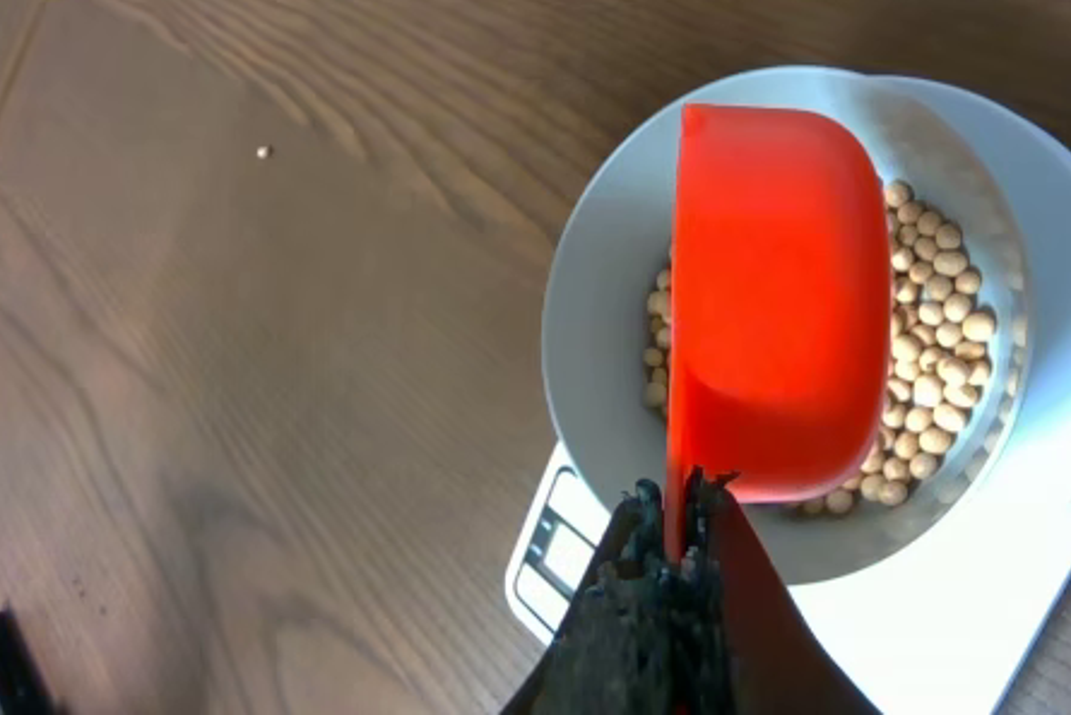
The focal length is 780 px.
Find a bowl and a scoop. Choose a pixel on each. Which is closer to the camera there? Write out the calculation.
Bowl: at (610, 256), depth: about 22.0 cm
Scoop: at (783, 278), depth: about 11.4 cm
Comparison: 11.4 < 22.0
Closer: scoop
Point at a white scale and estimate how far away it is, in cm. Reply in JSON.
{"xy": [932, 651], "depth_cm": 20.2}
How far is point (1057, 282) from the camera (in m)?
0.185
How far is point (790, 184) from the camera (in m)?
0.119
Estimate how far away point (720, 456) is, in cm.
11.1
